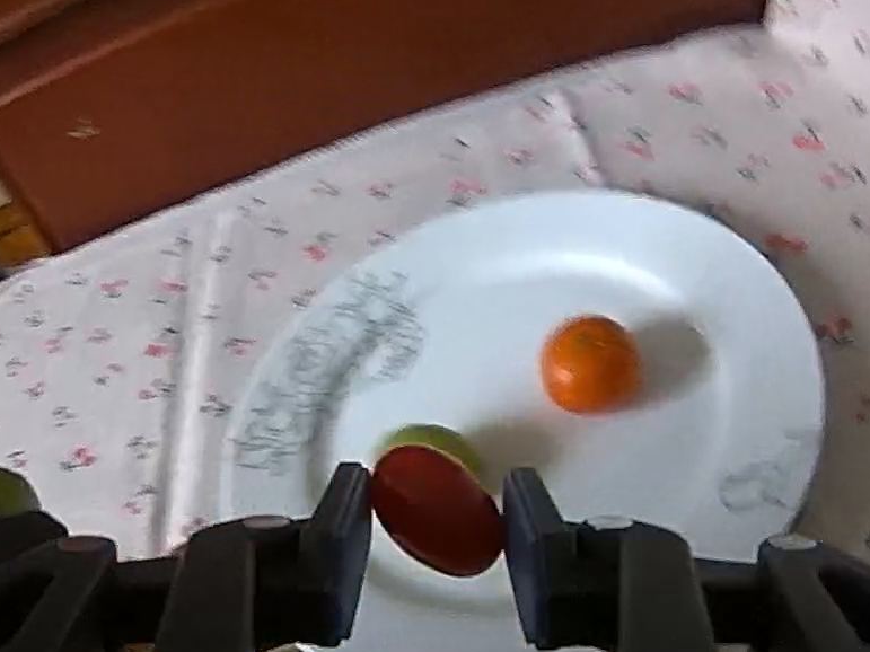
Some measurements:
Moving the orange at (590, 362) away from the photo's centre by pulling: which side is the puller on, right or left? right
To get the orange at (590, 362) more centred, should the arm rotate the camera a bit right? yes
